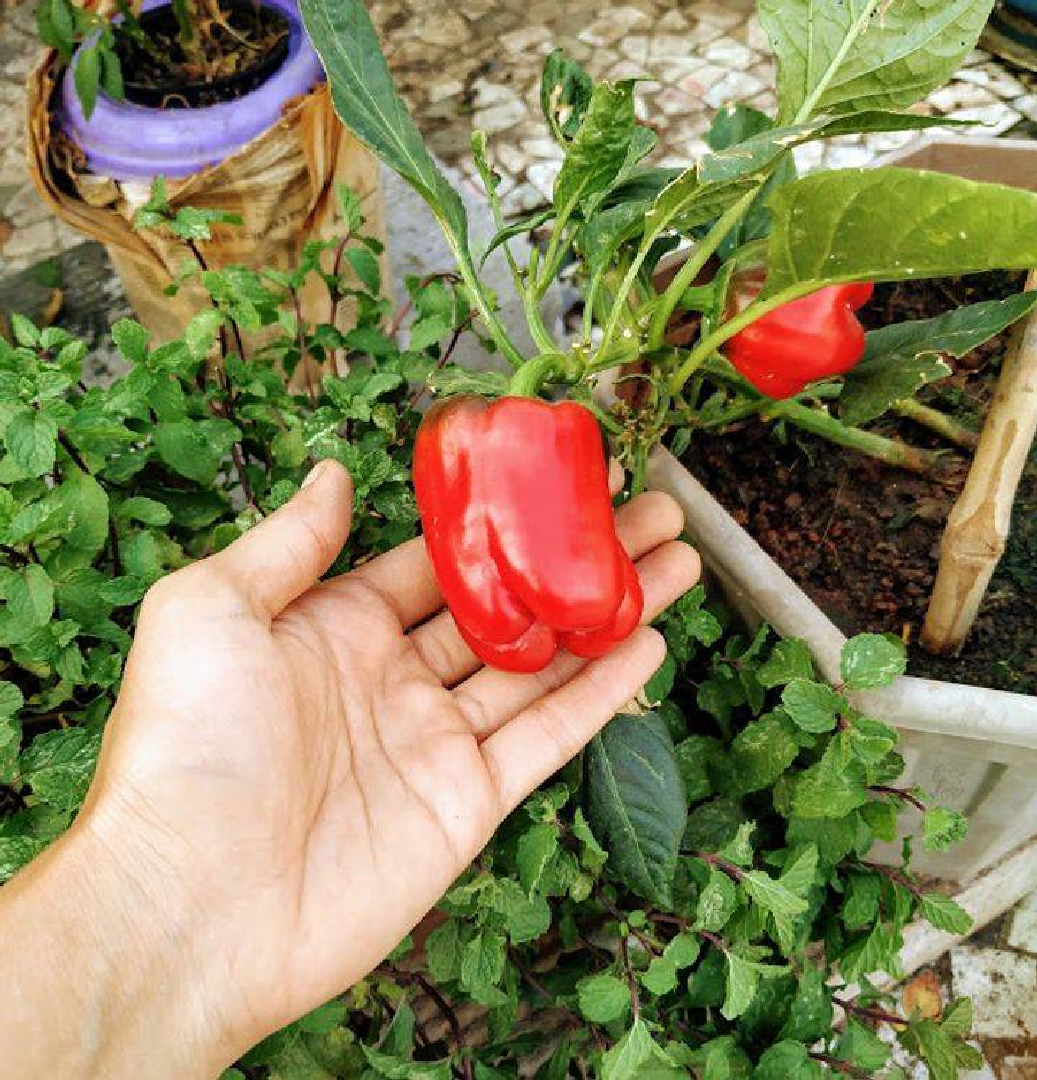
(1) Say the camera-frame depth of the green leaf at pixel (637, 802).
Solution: 60.3cm
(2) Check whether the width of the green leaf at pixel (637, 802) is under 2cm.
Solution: no
